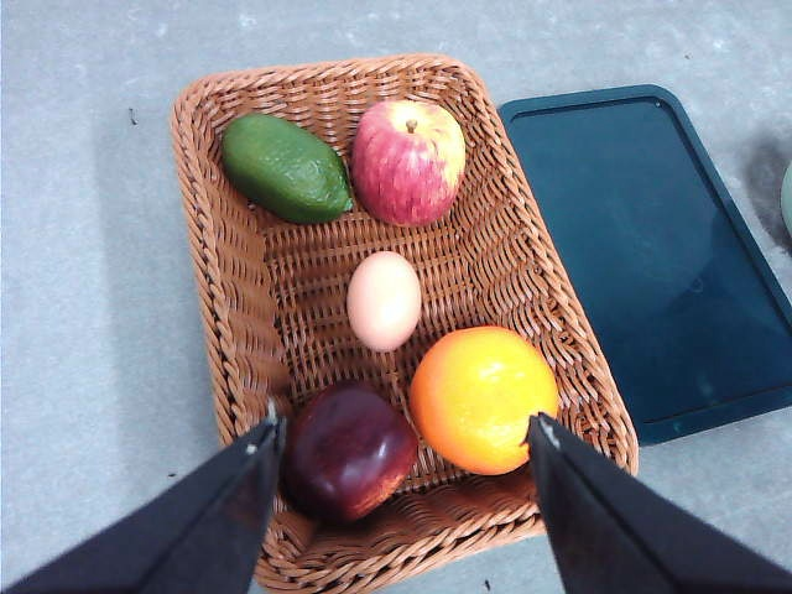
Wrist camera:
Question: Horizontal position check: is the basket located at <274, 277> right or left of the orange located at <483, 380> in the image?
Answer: left

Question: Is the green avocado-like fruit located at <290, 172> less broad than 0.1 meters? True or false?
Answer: True.

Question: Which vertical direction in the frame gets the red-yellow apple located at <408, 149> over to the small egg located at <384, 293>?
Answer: down

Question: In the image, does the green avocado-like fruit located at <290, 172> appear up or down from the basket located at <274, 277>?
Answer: up

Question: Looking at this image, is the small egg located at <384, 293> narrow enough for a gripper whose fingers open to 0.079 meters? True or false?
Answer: True.

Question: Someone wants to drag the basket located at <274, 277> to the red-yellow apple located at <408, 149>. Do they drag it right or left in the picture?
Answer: right

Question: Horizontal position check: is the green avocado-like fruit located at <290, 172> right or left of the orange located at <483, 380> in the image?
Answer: left

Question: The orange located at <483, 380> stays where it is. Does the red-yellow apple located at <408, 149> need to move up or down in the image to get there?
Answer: down

